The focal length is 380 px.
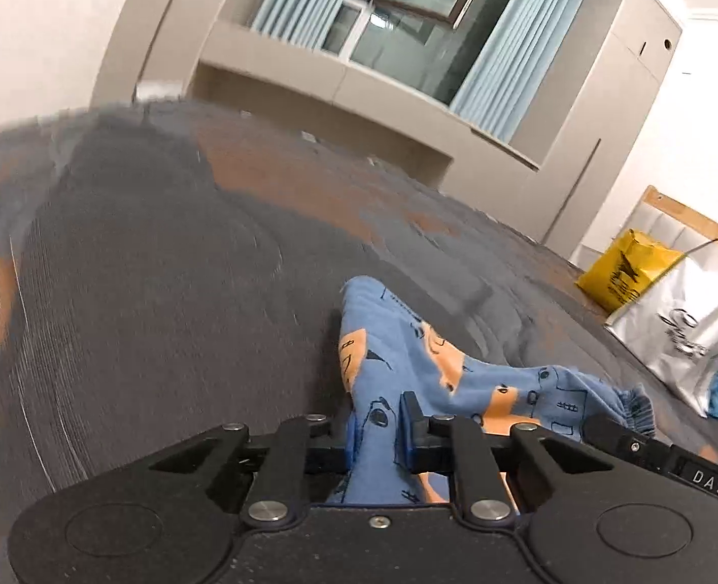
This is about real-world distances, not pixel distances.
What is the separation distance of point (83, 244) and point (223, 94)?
1.836 m

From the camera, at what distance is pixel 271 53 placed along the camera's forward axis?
1.444 m

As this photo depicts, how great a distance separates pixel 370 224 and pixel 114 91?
167.7cm

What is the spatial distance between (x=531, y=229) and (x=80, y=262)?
215.2 centimetres

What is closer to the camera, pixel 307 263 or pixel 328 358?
pixel 328 358

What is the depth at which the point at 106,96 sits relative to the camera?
4.478ft

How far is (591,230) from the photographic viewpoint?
6.533 ft

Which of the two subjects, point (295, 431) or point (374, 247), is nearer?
point (295, 431)

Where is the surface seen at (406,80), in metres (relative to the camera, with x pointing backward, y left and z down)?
(-2.214, -0.291, -1.386)

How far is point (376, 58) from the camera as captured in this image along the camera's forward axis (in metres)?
2.113

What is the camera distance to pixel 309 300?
30.5 cm

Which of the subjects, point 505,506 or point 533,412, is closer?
point 505,506

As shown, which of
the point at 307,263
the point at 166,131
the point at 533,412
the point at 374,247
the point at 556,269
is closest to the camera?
the point at 533,412

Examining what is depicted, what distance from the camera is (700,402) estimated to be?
0.566 metres

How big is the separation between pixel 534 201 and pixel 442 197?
95.0cm

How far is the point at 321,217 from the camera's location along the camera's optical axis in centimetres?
51.0

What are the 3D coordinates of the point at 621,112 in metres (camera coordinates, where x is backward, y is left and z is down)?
(-1.661, -1.505, -1.080)

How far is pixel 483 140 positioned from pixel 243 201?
5.390 ft

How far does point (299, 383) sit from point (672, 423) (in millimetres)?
603

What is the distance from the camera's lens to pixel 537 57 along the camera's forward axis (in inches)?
74.49

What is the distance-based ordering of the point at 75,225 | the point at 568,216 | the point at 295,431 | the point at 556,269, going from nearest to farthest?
the point at 295,431, the point at 75,225, the point at 556,269, the point at 568,216

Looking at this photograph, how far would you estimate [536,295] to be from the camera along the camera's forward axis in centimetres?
67.6

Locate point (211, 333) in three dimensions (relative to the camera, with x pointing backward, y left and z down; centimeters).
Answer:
(-22.0, 9.0, 2.4)
